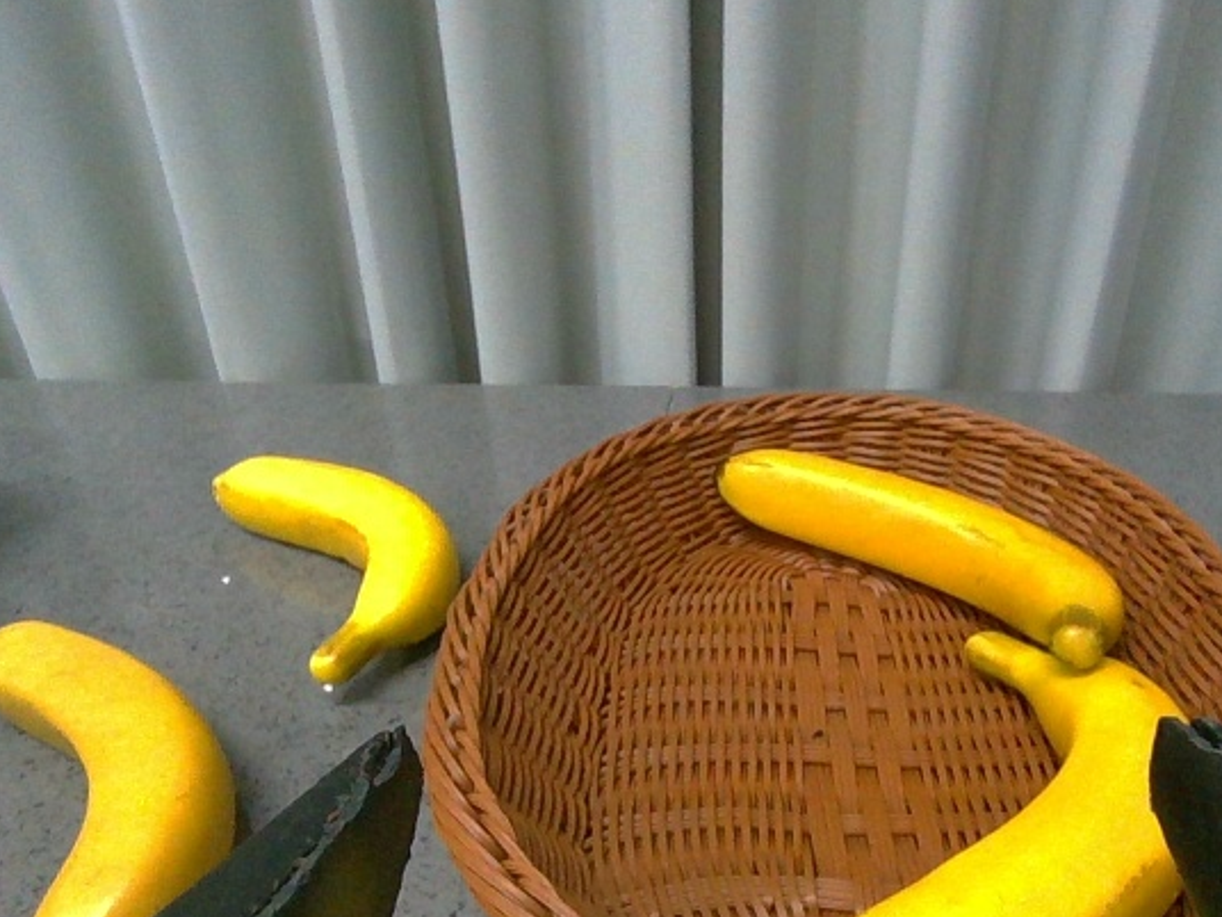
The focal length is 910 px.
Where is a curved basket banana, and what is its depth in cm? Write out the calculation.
Location: (894, 521)
Edges: (910, 575), (947, 491)
Apparent size = √((947 − 910)² + (575 − 491)²) = 92 px
Actual size ≈ 3.7 cm
Depth = focal length × actual size ÷ apparent size = 910 × 3.7 ÷ 92 = 36.6 cm
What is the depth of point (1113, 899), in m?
0.210
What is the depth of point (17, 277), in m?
0.615
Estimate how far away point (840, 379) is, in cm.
65.7
